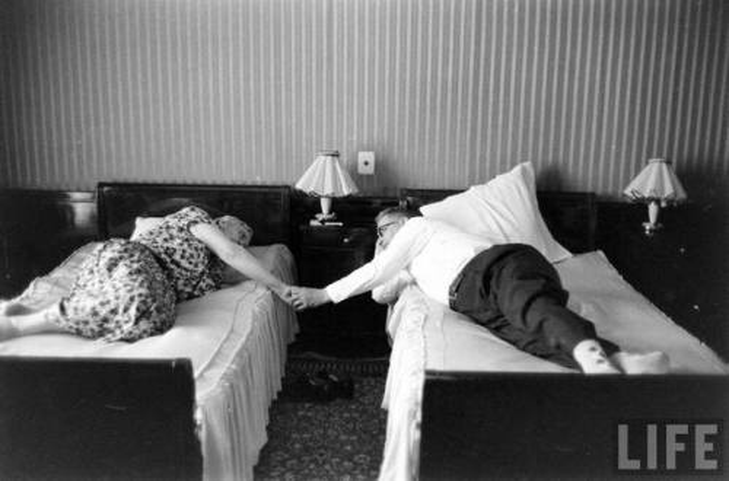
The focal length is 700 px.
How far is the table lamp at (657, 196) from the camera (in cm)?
318.4
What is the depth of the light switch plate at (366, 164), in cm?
343.2
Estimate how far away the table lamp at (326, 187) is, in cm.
322.3
